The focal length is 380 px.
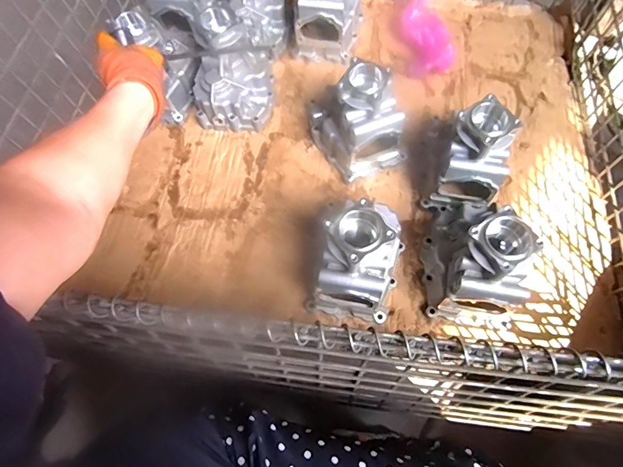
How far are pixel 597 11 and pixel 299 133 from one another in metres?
0.767

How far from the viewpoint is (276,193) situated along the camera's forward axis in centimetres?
87.2

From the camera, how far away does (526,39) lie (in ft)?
3.259

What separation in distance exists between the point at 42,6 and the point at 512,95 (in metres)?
1.039

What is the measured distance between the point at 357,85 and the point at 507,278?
1.519 feet

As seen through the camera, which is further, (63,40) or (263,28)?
(263,28)

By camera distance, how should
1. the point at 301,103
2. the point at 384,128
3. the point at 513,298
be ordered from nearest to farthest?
the point at 513,298, the point at 384,128, the point at 301,103

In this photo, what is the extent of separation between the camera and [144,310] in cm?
40.0

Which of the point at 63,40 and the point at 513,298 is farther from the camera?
the point at 63,40

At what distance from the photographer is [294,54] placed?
3.392 feet

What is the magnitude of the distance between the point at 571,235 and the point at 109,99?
856 mm

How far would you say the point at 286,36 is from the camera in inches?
40.39

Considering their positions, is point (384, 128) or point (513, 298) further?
point (384, 128)

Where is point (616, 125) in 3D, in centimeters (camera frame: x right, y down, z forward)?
(63.8, -22.6, 77.5)

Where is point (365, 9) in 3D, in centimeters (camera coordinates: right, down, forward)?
(15.4, -63.3, 108.2)

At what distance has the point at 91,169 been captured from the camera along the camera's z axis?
1.115 ft

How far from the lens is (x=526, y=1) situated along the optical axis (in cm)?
102.8

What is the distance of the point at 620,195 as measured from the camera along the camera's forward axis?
747mm

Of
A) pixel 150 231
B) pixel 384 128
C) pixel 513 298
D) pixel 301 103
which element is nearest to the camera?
pixel 513 298

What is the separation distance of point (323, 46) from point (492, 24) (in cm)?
46.7

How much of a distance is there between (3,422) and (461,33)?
1.172 meters

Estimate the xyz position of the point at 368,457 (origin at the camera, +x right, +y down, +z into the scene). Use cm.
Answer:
(6.4, 25.0, 42.7)

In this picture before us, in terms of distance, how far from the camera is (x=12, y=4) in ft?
2.282
